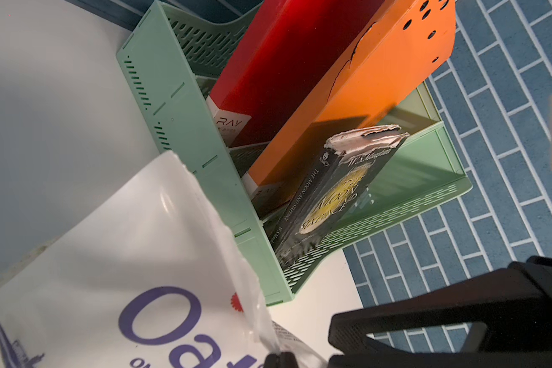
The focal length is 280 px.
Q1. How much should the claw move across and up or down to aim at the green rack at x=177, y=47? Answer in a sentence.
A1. In the plane at right angles to the fingers, the tool must move to align with the green rack by 104 mm to the left and 84 mm up.

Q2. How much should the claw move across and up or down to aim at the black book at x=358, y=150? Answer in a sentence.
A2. In the plane at right angles to the fingers, the tool must move to align with the black book by 68 mm to the right and 9 mm up.

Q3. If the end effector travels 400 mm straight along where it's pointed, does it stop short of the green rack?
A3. no

